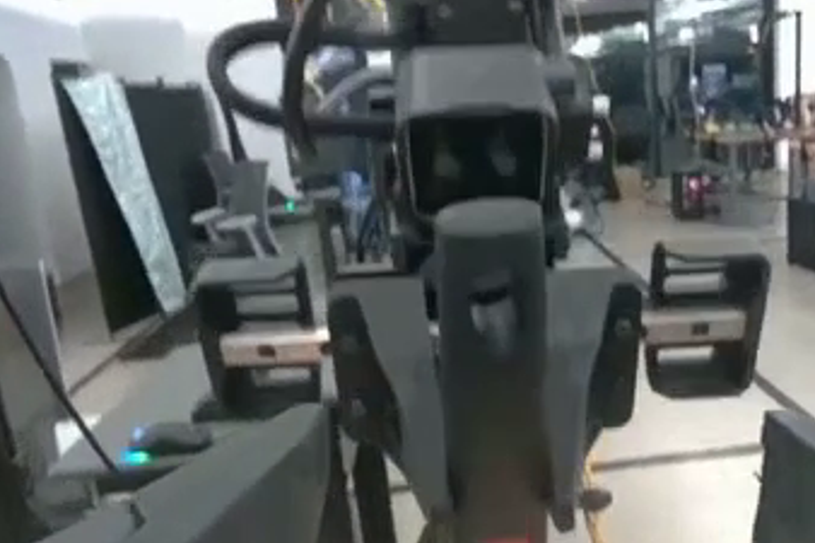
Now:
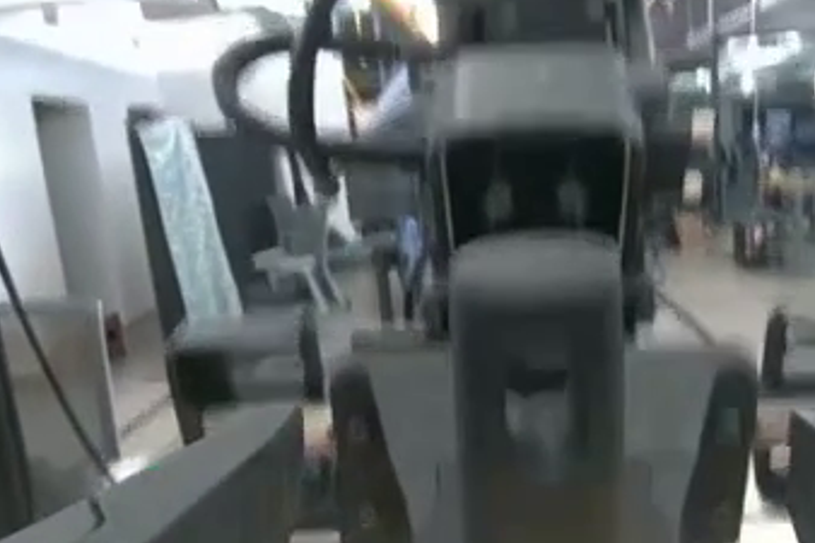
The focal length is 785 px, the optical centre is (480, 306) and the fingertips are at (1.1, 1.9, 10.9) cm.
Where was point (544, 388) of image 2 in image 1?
[494, 300]
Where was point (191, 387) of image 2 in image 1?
[210, 315]
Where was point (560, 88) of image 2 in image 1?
[493, 78]
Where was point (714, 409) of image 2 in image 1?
[612, 312]
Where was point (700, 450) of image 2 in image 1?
[602, 342]
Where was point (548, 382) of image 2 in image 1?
[496, 296]
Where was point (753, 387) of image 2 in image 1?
[639, 296]
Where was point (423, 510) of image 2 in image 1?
[407, 393]
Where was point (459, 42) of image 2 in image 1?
[410, 40]
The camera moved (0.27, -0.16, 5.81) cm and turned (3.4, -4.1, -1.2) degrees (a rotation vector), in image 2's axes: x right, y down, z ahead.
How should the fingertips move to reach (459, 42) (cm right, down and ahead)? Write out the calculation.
Same point in image 1: (410, 40)
Lens distortion: small
Corrected for the turn = (410, 40) rotated by (-3.4, 4.1, 1.2) degrees = (472, 91)
Parallax in y = 91 - 42 = 49 px
Pixels from centre = 91 - 306 = -215 px
Depth = (focal length * move down - pixels from centre * move ahead) / parallax = (785 * (-0.16) - (-215) * 5.81) / 49 = (-125.6 - (-1249.15)) / 49 = 1123.55 / 49 = 22.9 cm
Right of the camera = (x - centre x) * depth / focal length = (459 - 480) * 22.9 / 785 = -0.6 cm
Down from the camera = (y - centre y) * depth / focal length = (42 - 306) * 22.9 / 785 = -7.7 cm
From the fingertips = (right, down, depth) - fingertips = (-0.6, -7.7, 22.9) - (1.1, 1.9, 10.9) = (-1.7, -9.6, 12.0) cm
If I closed now, would that point be between the fingertips? no
